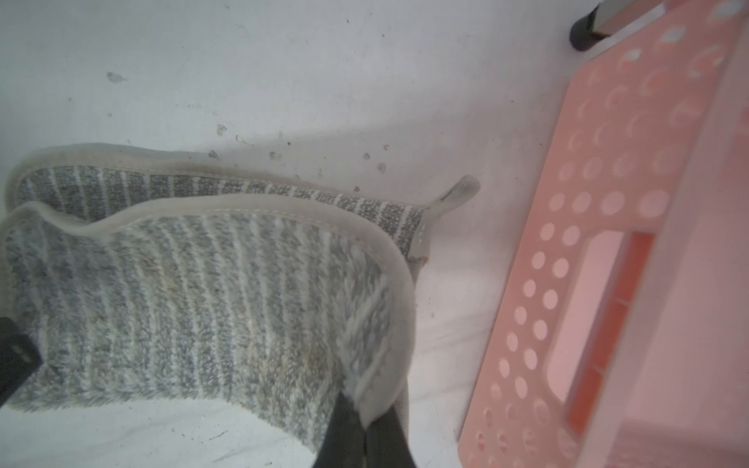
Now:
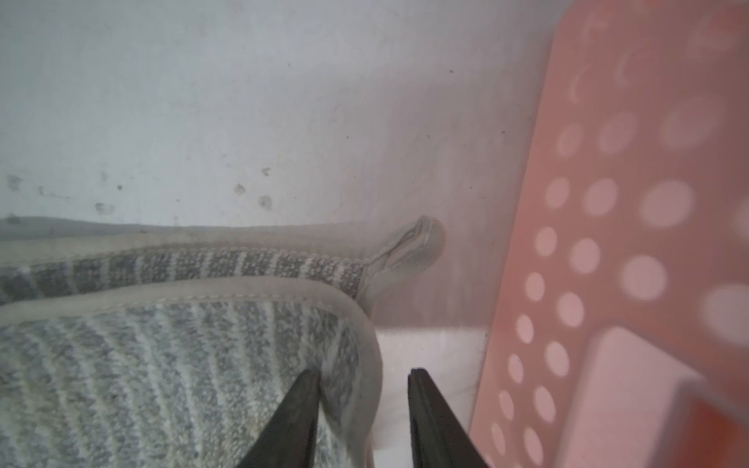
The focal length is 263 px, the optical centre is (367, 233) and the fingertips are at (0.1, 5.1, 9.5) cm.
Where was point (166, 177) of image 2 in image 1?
[320, 141]
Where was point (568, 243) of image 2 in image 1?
[572, 198]
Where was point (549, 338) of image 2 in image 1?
[556, 258]
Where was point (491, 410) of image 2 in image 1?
[507, 324]
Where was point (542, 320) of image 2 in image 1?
[551, 249]
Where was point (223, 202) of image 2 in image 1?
[354, 163]
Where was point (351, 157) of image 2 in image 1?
[441, 146]
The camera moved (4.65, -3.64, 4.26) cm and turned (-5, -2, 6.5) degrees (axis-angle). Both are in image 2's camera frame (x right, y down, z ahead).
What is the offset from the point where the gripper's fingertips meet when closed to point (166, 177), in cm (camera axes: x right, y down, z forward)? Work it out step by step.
Match in image 1: (320, 141)
Lens distortion: small
Corrected for the turn = (320, 141) rotated by (5, 2, -6.5) degrees = (316, 121)
Shift in x = 316 - 166 = 150 px
Pixels from centre = 316 - 367 = -51 px
Depth = (focal length * move right - pixels from centre * move ahead) / shift = (263 * 4.65 - (-51) * 4.26) / 150 = (1222.95 - (-217.26)) / 150 = 1440.21 / 150 = 9.6 cm
Right of the camera ≈ -7.4 cm
Down from the camera ≈ -1.9 cm
Offset = (right, down, depth) - fingertips = (-7.4, -1.9, 9.6) - (0.1, 5.1, 9.5) = (-7.5, -7.0, 0.1) cm
Would closing now pinch that exact spot? no
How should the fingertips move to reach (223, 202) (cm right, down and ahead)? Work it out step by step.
Match in image 1: (354, 163)
Lens distortion: small
Corrected for the turn = (354, 163) rotated by (5, 2, -6.5) degrees = (354, 139)
Shift in x = 354 - 223 = 131 px
Pixels from centre = 354 - 367 = -13 px
Depth = (focal length * move right - pixels from centre * move ahead) / shift = (263 * 4.65 - (-13) * 4.26) / 131 = (1222.95 - (-55.38)) / 131 = 1278.33 / 131 = 9.8 cm
Right of the camera = (x - centre x) * depth / focal length = (223 - 367) * 9.8 / 263 = -5.4 cm
Down from the camera = (y - centre y) * depth / focal length = (202 - 233) * 9.8 / 263 = -1.2 cm
Offset = (right, down, depth) - fingertips = (-5.4, -1.2, 9.8) - (0.1, 5.1, 9.5) = (-5.5, -6.3, 0.3) cm
Would closing now pinch that exact spot? no
